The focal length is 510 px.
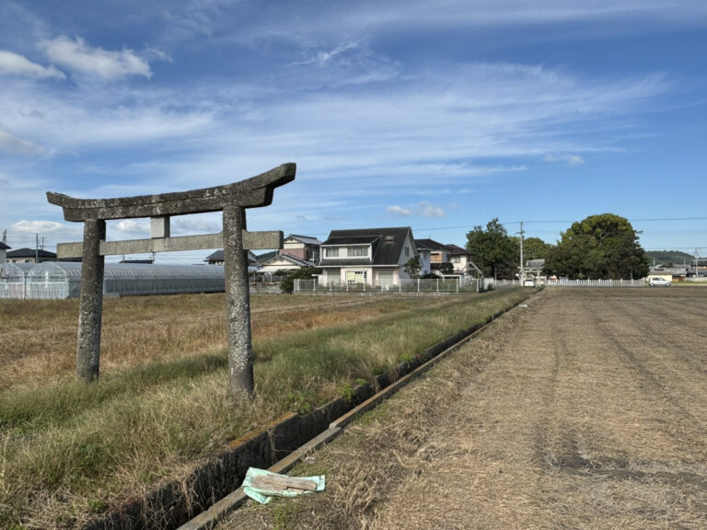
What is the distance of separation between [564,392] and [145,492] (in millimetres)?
6076

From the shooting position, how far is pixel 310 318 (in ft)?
60.4

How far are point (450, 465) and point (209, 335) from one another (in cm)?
938

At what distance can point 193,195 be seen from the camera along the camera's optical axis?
19.3ft

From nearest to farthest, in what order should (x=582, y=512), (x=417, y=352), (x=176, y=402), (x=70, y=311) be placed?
1. (x=582, y=512)
2. (x=176, y=402)
3. (x=417, y=352)
4. (x=70, y=311)

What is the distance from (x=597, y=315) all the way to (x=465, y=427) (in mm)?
18227

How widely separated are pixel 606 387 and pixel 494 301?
18.6 meters

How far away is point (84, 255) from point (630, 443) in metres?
6.75

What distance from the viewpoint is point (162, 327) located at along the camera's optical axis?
1545cm

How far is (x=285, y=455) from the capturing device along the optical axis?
183 inches

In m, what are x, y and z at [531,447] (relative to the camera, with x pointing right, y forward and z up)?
(1.76, 5.04, -1.81)

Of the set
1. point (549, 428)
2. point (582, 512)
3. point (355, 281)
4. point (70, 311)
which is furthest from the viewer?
point (355, 281)

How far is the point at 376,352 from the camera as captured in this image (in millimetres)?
8484

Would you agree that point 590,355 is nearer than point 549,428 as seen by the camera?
No

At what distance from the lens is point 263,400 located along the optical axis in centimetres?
514

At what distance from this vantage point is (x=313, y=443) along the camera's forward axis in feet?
15.9

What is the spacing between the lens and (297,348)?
903 centimetres

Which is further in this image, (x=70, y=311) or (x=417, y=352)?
(x=70, y=311)

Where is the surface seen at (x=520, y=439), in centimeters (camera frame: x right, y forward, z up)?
(174, 530, -182)

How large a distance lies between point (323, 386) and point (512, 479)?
2.56 meters

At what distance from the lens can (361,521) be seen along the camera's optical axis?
3445mm

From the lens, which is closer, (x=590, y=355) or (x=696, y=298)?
(x=590, y=355)

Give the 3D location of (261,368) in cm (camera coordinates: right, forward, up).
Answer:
(-119, 663, -135)
